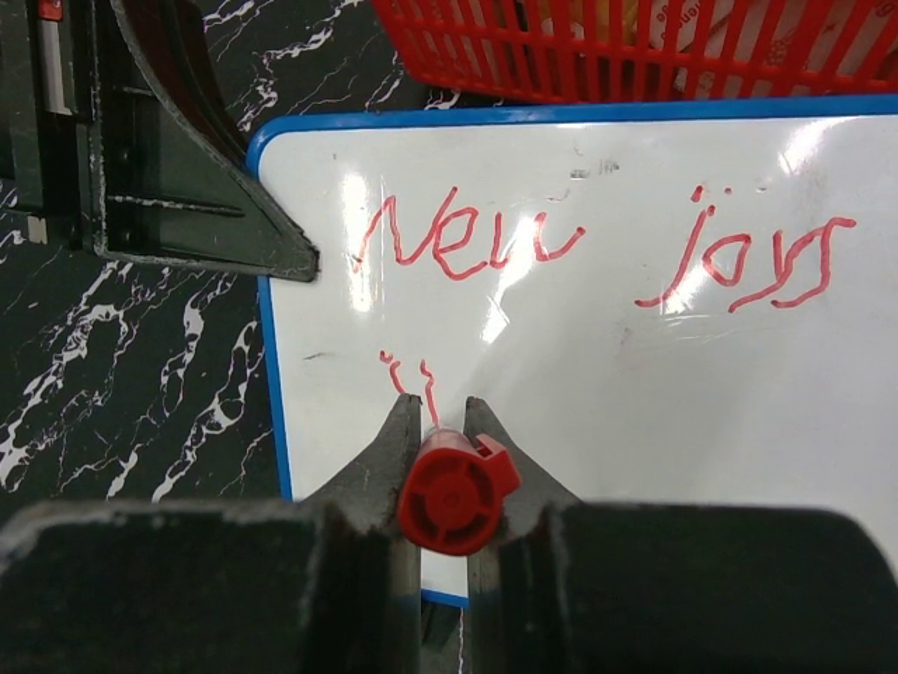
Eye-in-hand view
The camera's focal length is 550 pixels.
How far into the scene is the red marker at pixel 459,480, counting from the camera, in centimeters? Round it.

8 centimeters

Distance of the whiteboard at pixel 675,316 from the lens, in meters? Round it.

0.19 meters

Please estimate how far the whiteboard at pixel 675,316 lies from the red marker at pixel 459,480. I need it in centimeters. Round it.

14 centimeters

